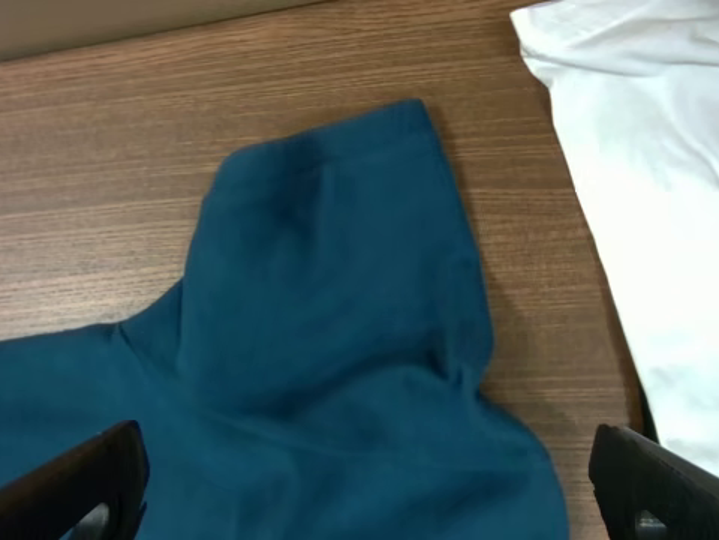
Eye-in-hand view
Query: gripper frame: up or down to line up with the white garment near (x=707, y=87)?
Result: Up
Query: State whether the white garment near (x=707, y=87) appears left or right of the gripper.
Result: Right
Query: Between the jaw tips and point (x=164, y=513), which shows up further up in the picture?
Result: The jaw tips
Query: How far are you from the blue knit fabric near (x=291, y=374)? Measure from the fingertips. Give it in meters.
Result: 0.162 meters
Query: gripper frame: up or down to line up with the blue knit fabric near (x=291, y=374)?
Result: Down
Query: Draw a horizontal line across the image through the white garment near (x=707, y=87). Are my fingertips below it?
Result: Yes
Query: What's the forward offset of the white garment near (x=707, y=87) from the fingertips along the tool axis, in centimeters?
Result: 16.9 centimeters
